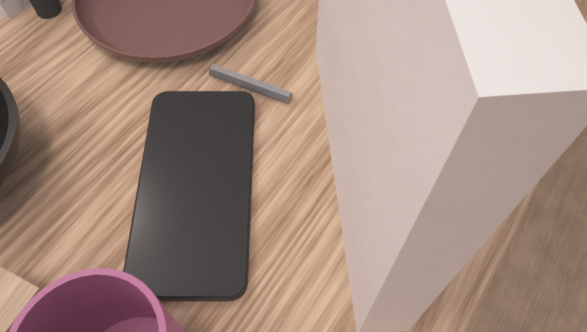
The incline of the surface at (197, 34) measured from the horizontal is 0 deg.
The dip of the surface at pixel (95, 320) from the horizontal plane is 90 deg.
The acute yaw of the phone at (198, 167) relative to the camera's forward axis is 1 deg.
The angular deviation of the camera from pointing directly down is 31 deg.
